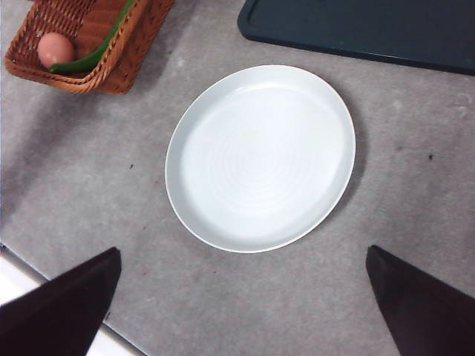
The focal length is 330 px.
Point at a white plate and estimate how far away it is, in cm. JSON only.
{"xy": [260, 155], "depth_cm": 32.7}
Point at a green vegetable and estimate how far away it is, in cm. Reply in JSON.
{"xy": [93, 56], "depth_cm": 40.6}
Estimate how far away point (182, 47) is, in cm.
41.6
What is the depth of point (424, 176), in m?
0.271
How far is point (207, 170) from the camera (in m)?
0.342
